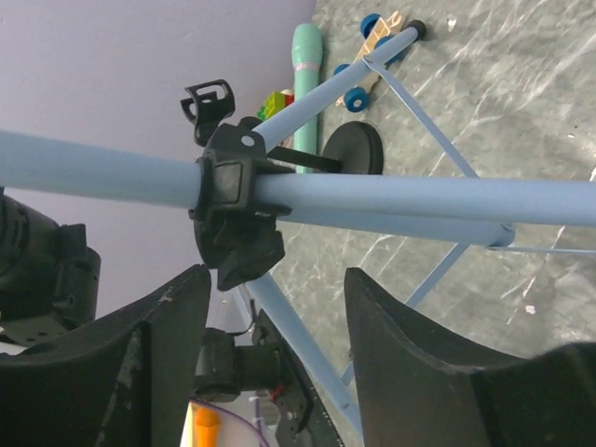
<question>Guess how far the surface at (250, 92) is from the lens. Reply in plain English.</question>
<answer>It's 68.9 cm away.</answer>
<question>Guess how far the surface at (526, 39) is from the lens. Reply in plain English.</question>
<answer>It's 30.1 cm away.</answer>
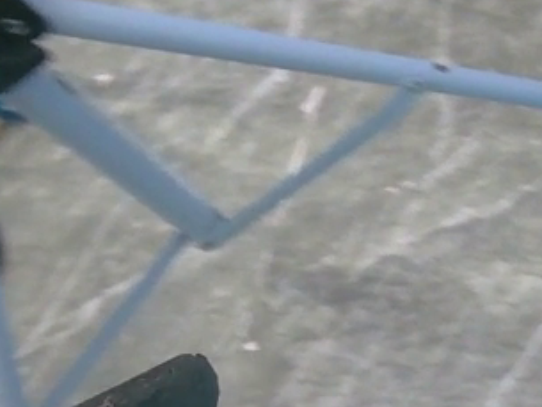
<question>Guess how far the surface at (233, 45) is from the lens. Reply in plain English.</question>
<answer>It's 31.7 cm away.</answer>
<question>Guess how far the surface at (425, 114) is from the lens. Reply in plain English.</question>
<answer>It's 46.8 cm away.</answer>
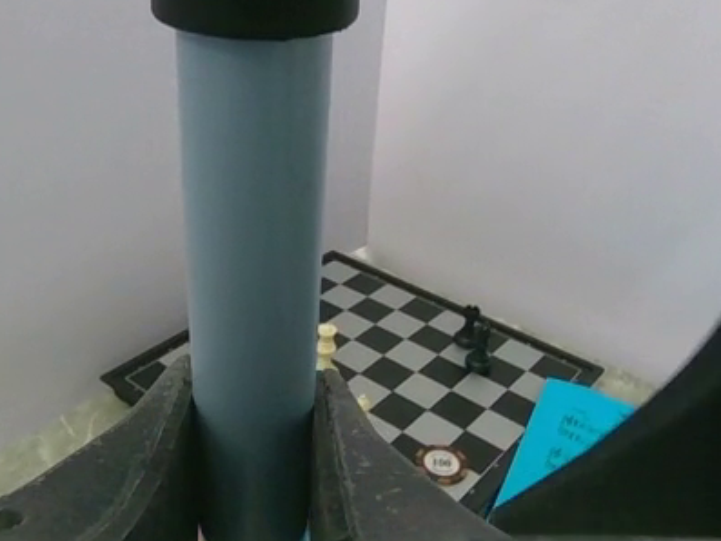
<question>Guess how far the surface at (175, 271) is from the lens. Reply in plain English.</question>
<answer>It's 69.9 cm away.</answer>
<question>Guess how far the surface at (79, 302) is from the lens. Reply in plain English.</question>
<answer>It's 61.9 cm away.</answer>
